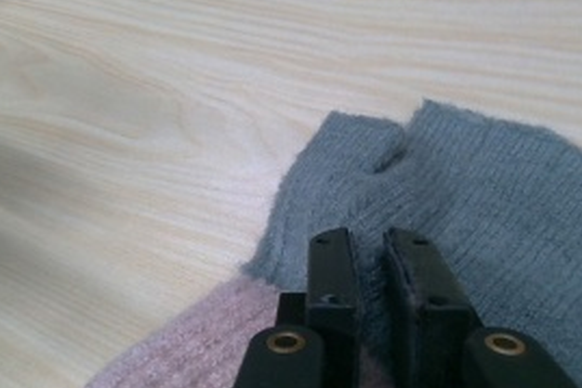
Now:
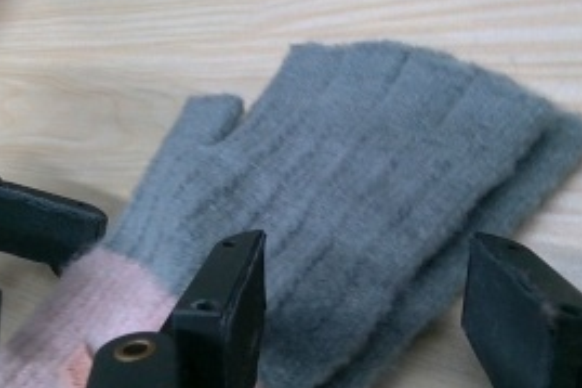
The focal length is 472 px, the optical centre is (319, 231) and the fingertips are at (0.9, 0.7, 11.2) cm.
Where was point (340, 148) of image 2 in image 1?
[502, 231]
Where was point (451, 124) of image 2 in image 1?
out of view
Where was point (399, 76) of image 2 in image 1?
[560, 167]
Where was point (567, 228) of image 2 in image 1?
out of view
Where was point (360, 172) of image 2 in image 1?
[529, 259]
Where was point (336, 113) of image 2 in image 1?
[491, 191]
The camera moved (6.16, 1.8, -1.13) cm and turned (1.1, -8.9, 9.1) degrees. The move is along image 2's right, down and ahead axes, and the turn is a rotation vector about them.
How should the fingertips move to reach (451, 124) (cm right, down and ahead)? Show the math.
Same point in image 1: out of view, so can't triangulate
Estimated depth ≈ 13.6 cm
Right of the camera = (x − centre x) × depth ÷ focal length = (451 − 319) × 13.6 ÷ 472 = 3.8 cm
Down from the camera = (y − centre y) × depth ÷ focal length = (124 − 231) × 13.6 ÷ 472 = -3.1 cm
Offset = (right, down, depth) − fingertips = (3.8, -3.1, 13.6) − (0.9, 0.7, 11.2) = (2.9, -3.8, 2.4) cm
Between the fingers? no
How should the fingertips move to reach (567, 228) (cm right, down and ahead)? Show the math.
Same point in image 1: out of view, so can't triangulate
Estimated depth ≈ 12.1 cm
Right of the camera = (x − centre x) × depth ÷ focal length = (567 − 319) × 12.1 ÷ 472 = 6.4 cm
Down from the camera = (y − centre y) × depth ÷ focal length = (228 − 231) × 12.1 ÷ 472 = -0.1 cm
Offset = (right, down, depth) − fingertips = (6.4, -0.1, 12.1) − (0.9, 0.7, 11.2) = (5.5, -0.8, 0.9) cm
Between the fingers? no
